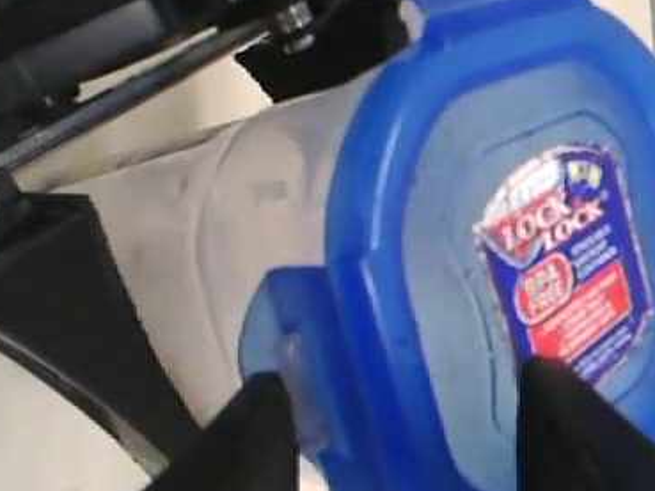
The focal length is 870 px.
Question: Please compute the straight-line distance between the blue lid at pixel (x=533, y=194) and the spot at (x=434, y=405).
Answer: 3.3 centimetres.

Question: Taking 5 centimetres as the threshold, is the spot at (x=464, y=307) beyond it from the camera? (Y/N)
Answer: Y.

